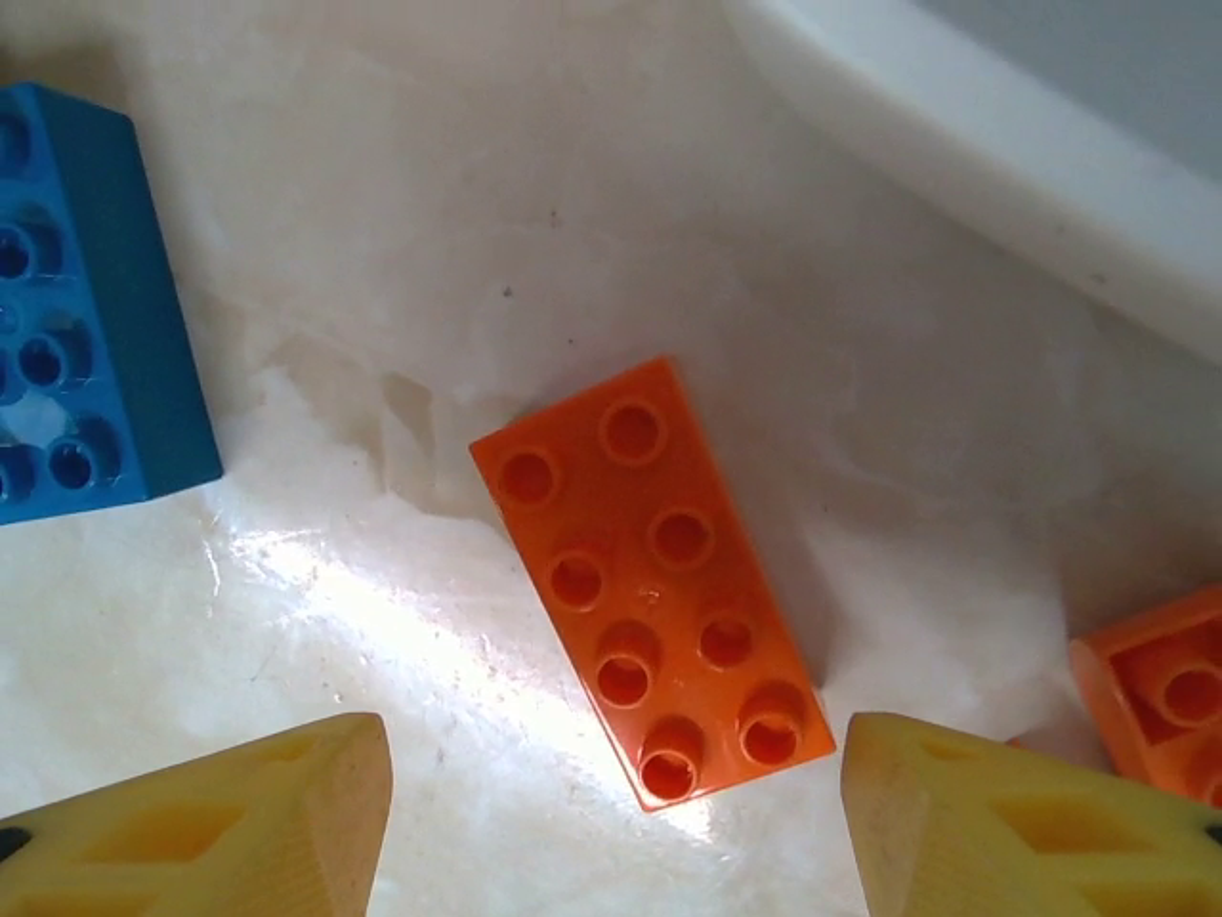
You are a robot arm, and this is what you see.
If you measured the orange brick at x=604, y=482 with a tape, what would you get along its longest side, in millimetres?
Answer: End to end, the orange brick at x=604, y=482 spans about 62 millimetres.
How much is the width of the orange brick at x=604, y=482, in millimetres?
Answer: The real width of the orange brick at x=604, y=482 is roughly 31 millimetres.
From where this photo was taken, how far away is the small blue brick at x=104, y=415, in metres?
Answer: The range from the camera to the small blue brick at x=104, y=415 is 0.115 metres.
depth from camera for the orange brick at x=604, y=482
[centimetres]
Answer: The camera is separated from the orange brick at x=604, y=482 by 10.6 centimetres.
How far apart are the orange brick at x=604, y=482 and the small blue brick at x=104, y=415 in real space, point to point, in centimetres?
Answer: The straight-line distance between the orange brick at x=604, y=482 and the small blue brick at x=104, y=415 is 7.9 centimetres.
